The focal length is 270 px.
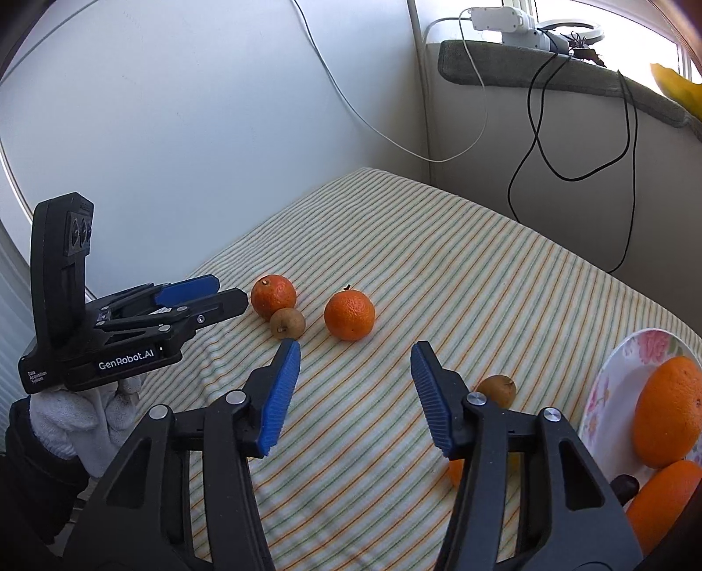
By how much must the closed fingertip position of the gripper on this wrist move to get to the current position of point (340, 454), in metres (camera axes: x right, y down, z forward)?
(-0.009, 0.072, 0.011)

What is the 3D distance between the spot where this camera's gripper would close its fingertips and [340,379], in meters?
0.06

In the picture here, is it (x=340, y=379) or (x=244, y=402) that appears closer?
(x=244, y=402)

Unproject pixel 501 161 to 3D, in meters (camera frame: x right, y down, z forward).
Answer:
(0.255, -0.198, 0.383)

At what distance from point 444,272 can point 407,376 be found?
99 millimetres

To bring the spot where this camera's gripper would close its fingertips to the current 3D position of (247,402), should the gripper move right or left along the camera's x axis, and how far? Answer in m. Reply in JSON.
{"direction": "left", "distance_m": 0.033}

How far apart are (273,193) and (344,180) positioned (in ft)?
0.34

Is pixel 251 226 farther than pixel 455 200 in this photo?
Yes

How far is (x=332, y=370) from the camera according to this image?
7.25 inches

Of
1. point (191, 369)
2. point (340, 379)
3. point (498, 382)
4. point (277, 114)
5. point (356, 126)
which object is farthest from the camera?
point (356, 126)

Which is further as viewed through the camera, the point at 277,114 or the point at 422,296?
the point at 277,114

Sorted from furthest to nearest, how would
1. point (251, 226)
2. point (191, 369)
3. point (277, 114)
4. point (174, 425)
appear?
point (251, 226) → point (277, 114) → point (191, 369) → point (174, 425)

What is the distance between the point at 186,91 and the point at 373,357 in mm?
320

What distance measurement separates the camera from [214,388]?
183 mm

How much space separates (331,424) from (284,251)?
0.19 meters

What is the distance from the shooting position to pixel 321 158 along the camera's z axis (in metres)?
0.36

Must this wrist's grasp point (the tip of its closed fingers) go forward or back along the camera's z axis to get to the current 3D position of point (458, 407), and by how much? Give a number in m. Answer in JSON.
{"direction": "back", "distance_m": 0.057}

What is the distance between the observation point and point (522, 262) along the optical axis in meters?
0.21

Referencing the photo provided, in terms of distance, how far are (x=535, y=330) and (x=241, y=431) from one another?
0.653 feet

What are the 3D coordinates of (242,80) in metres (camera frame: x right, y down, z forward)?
(-0.127, -0.227, 0.230)

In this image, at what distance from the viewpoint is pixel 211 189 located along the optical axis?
0.28 meters

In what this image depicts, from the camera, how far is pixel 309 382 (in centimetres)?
17.9

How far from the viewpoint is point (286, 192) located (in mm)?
352

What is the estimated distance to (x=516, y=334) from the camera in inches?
6.69

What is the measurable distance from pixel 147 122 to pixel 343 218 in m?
0.26

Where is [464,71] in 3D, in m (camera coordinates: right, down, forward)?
(0.181, -0.333, 0.315)

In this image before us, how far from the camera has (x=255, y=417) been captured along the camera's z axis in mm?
68
